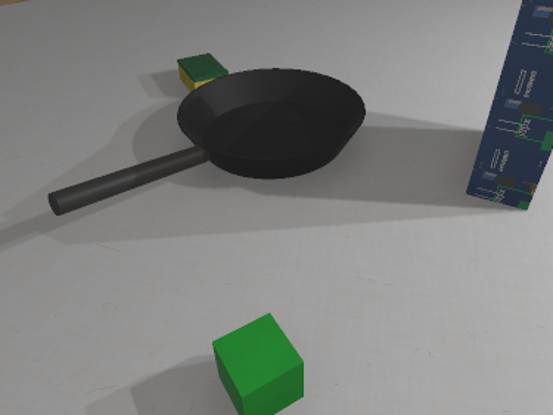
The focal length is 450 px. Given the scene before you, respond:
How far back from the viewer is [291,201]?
1.633 feet

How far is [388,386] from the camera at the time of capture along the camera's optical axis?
0.34m

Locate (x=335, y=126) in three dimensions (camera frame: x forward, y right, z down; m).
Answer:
(0.610, 0.080, -0.112)

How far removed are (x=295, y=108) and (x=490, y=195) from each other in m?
0.29

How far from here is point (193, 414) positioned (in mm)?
324

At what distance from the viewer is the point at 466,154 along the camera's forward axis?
55.7 centimetres

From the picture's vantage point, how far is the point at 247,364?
30.1cm

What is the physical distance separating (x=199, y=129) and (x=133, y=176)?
6.94 inches

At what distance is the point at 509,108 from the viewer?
0.42 metres

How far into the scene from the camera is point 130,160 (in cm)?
56.9

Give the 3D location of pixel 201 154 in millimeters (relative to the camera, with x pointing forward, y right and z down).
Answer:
(501, -84, -60)

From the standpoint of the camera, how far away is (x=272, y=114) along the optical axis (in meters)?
0.64

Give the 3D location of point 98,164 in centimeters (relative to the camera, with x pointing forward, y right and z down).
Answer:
(56.3, -22.3, -5.4)

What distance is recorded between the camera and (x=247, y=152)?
0.57 metres
